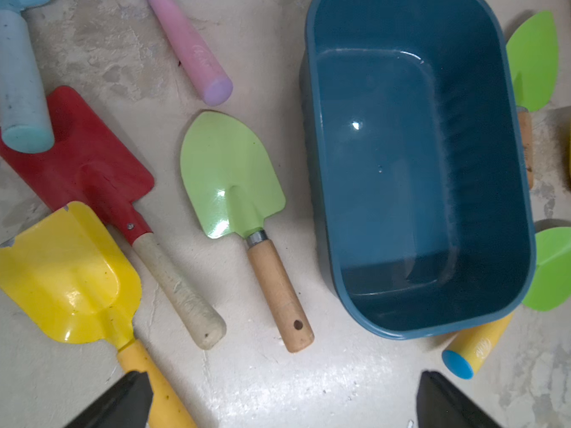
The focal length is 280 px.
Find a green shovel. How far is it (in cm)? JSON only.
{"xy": [227, 169], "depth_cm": 23.3}
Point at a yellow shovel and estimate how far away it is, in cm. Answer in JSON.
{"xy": [63, 271], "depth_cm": 19.1}
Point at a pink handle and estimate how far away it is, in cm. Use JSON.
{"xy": [204, 70], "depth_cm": 20.4}
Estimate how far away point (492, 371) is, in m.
0.274
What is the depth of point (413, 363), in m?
0.257
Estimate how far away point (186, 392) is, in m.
0.218
